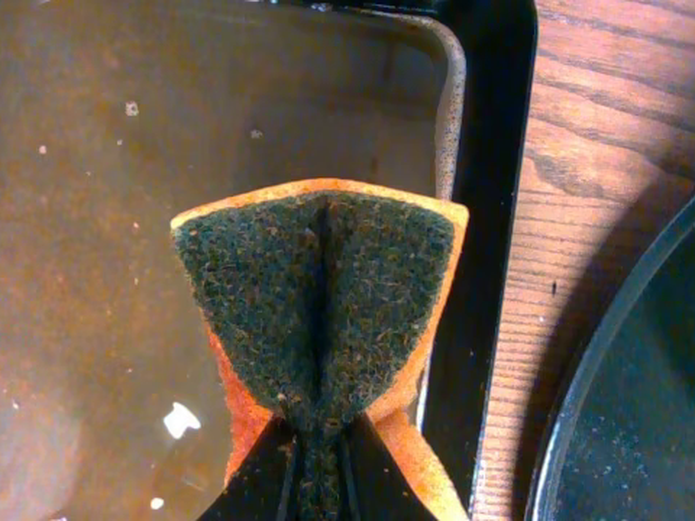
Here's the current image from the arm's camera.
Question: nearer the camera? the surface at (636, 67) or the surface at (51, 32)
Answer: I'd say the surface at (51, 32).

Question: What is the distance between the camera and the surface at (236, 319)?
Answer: It's about 8.4 centimetres away.

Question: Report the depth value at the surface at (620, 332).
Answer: About 17.9 centimetres from the camera.

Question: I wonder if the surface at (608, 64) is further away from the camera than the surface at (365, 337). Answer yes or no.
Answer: yes

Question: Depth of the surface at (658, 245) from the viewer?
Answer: The camera is 16.8 centimetres from the surface at (658, 245).

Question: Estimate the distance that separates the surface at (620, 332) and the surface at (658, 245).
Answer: That's roughly 3.4 centimetres.

